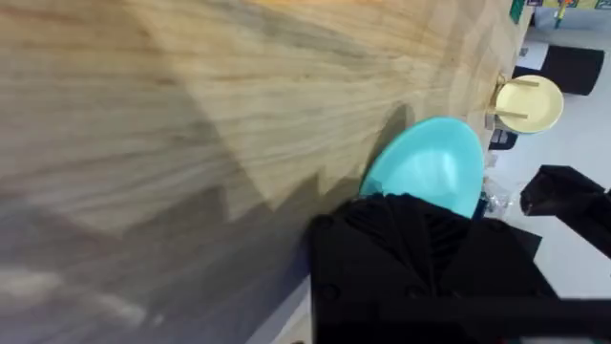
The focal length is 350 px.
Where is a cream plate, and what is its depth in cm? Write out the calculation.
Pixel: (530, 103)
Edges: (530, 75), (530, 132)
Span in pixels = 132 − 75 = 57 px
Physical span ≈ 11.4 cm
Depth = focal length × physical span / span in pixels = 350 × 11.4 / 57 = 70.0 cm
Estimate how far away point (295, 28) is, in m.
0.106
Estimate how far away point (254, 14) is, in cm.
9.1
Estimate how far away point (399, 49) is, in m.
0.187
